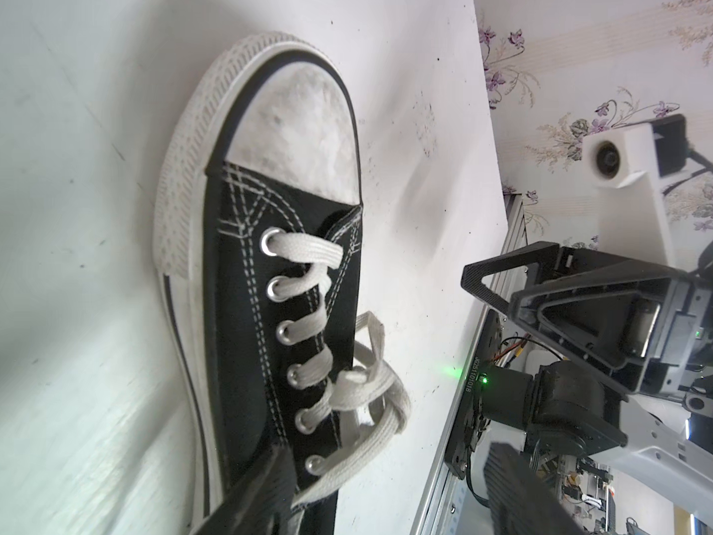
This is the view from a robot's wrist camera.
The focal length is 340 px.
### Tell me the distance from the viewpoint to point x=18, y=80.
9 centimetres

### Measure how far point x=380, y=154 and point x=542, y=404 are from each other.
31 centimetres

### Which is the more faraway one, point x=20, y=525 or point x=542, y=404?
point x=542, y=404

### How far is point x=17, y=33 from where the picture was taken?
9 centimetres

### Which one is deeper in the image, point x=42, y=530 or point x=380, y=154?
point x=380, y=154

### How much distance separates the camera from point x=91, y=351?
11 centimetres

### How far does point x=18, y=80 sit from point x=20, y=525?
11 centimetres

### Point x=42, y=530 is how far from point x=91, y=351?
5 centimetres

